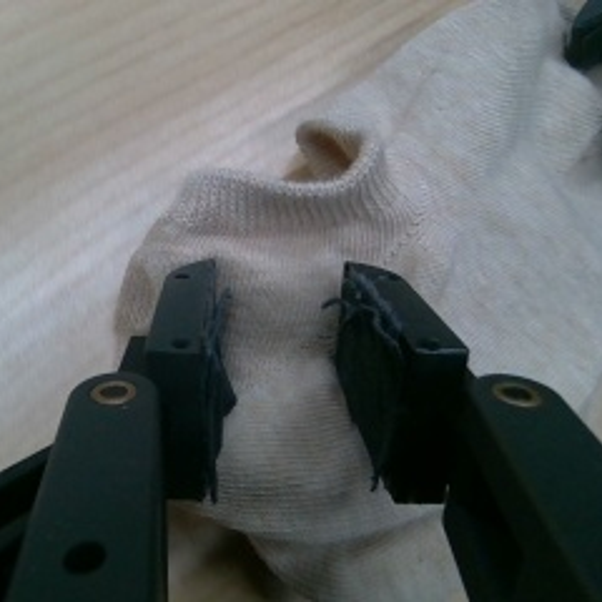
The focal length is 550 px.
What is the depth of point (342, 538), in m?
0.09
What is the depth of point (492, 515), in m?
0.07
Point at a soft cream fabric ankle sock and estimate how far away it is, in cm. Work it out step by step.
Pixel: (470, 194)
Endpoints: (284, 181), (592, 388)
Size in pixels = sqrt((592 - 284)^2 + (388 - 181)^2) = 371 px
Real size ≈ 7.3 cm
Distance = focal length * real size / size in pixels = 550 * 7.3 / 371 = 10.8 cm
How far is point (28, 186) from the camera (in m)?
0.12
